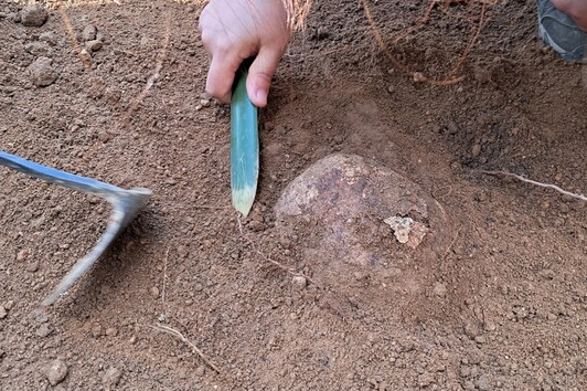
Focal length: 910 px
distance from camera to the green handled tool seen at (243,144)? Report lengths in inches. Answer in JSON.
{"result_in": 31.8}

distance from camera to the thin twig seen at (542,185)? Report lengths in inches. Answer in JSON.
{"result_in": 32.2}

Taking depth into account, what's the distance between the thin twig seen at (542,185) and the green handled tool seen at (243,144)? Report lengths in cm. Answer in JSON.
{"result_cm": 27.2}

